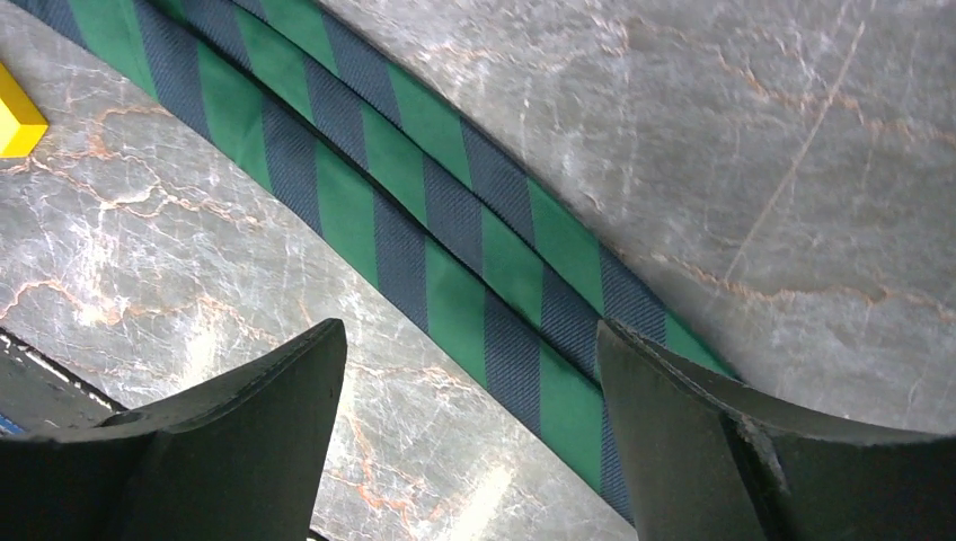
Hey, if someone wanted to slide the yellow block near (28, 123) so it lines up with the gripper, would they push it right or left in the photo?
right

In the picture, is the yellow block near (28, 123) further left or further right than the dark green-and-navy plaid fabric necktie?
left

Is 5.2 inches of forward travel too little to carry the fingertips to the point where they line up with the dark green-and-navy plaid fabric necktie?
no

